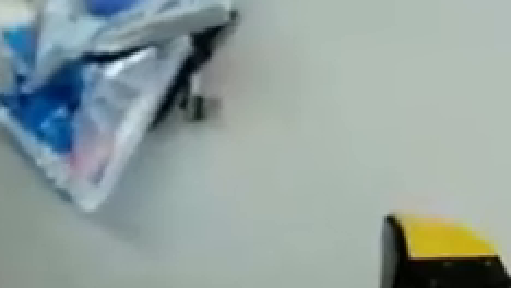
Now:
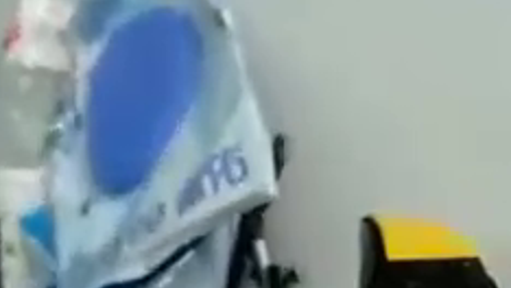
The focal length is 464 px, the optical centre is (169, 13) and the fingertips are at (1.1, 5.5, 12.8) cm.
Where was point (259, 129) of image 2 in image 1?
out of view
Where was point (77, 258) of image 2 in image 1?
[55, 50]
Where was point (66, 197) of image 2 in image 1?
[56, 13]
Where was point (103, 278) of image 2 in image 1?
[80, 52]
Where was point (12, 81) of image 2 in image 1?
out of view
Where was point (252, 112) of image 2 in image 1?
out of view
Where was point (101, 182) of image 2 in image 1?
[89, 5]
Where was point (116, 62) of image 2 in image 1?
out of view
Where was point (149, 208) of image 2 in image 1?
[128, 17]
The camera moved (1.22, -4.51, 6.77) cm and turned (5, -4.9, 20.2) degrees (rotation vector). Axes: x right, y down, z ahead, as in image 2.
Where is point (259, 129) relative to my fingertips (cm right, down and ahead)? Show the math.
In image 1: out of view, so can't triangulate
Depth ≈ 14.1 cm
Right of the camera ≈ 2.9 cm
Down from the camera ≈ 3.6 cm
Offset = (right, down, depth) − fingertips = (2.9, 3.6, 14.1) − (1.1, 5.5, 12.8) = (1.8, -1.9, 1.3) cm
Between the fingers? no
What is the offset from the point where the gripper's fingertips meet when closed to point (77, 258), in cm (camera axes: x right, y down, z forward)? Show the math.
In image 1: (55, 50)
Lens distortion: too large to triangulate
Depth ≈ 16.2 cm
Right of the camera ≈ -3.6 cm
Down from the camera ≈ 9.7 cm
Offset = (right, down, depth) − fingertips = (-3.6, 9.7, 16.2) − (1.1, 5.5, 12.8) = (-4.7, 4.2, 3.4) cm
Between the fingers? no
